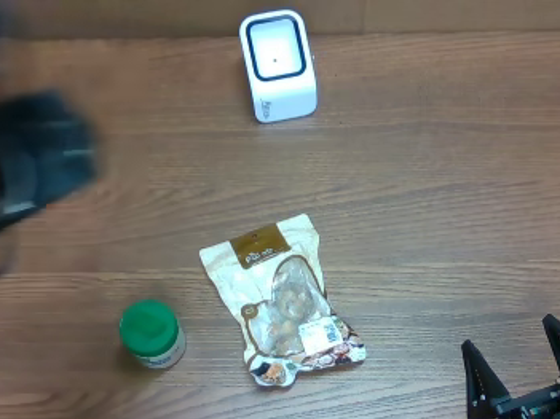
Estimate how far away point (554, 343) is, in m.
0.764
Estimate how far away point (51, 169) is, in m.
0.464
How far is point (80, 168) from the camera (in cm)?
47.2
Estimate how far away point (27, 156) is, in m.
0.461
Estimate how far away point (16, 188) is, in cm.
43.8
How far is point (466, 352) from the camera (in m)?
0.738
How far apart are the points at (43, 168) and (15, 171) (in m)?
0.030
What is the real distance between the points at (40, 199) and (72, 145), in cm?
4.2
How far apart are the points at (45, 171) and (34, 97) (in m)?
0.046
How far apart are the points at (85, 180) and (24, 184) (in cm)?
4.6
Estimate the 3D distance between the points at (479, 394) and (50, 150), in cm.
47.7
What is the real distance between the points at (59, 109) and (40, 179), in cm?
5.1
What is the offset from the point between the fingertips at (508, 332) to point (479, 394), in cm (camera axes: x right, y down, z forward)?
-3.4, 6.2, -1.8
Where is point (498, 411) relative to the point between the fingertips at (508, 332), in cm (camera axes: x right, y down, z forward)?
-2.9, 7.0, -6.9
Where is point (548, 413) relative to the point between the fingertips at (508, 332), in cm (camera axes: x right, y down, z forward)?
1.7, 7.1, -7.2
